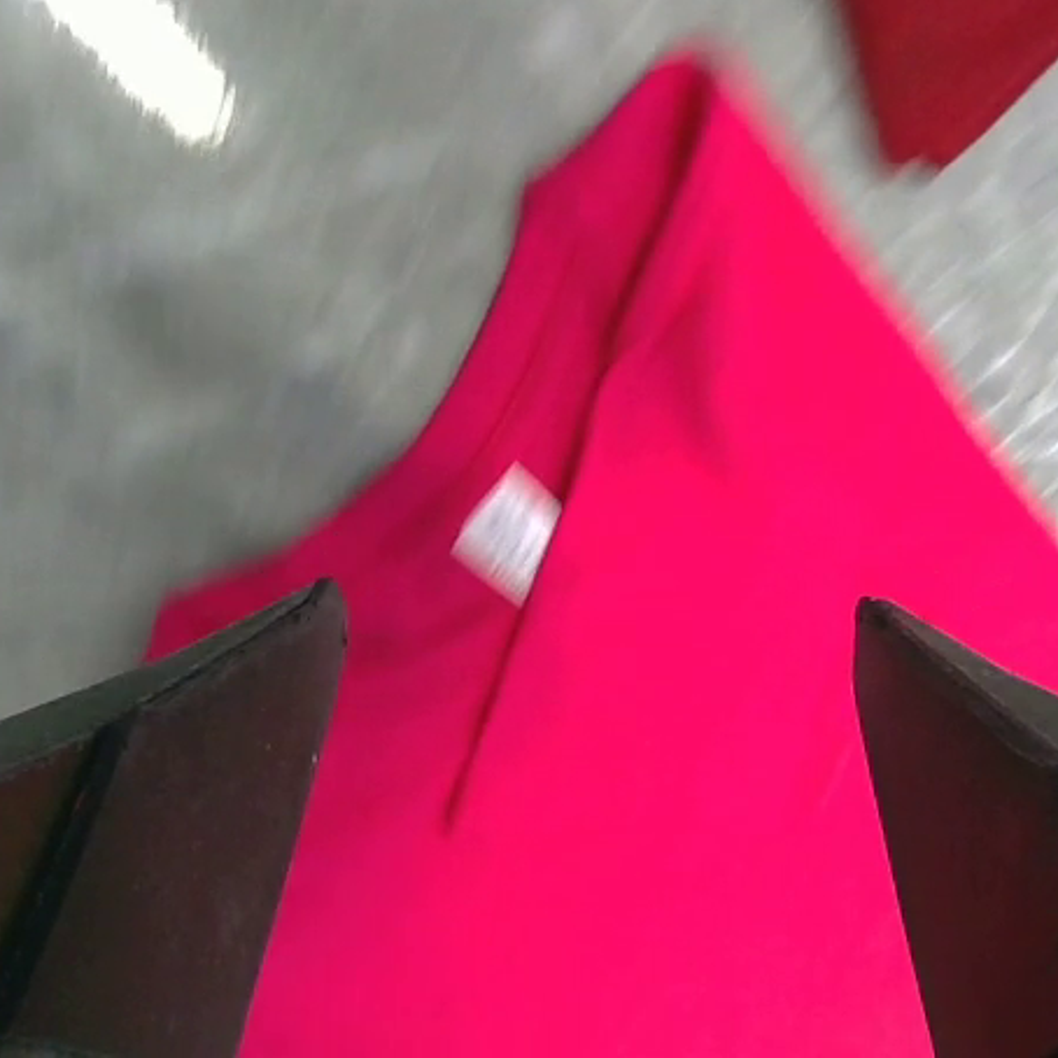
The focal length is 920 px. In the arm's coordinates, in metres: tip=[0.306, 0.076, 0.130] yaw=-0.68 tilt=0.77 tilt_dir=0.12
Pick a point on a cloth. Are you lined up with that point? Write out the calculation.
Cloth: at (958, 22)
Where the gripper would land if lowered straight down: (363, 438)
Gap right in the picture ≈ 0.187 m
Gap up in the picture ≈ 0.111 m
Picture right, in the arm's axes = (cos(yaw), sin(yaw)) = (cos(-0.68), sin(-0.68)) = (0.778, -0.629)
Picture up, in the arm's axes = (-sin(yaw), cos(yaw)) = (0.629, 0.778)
Move = gap right · picture right + gap up · picture up = 0.187 · (0.778, -0.629) + 0.111 · (0.629, 0.778) = (0.215, -0.031) m
New position = tip + move = (0.306, 0.076) + (0.215, -0.031) = (0.521, 0.045) m
Distance to move = √(0.215² + (-0.031)²) = 0.217 m
Lined up (within 0.02 m)? 0.217 ≥ 0.02, so no
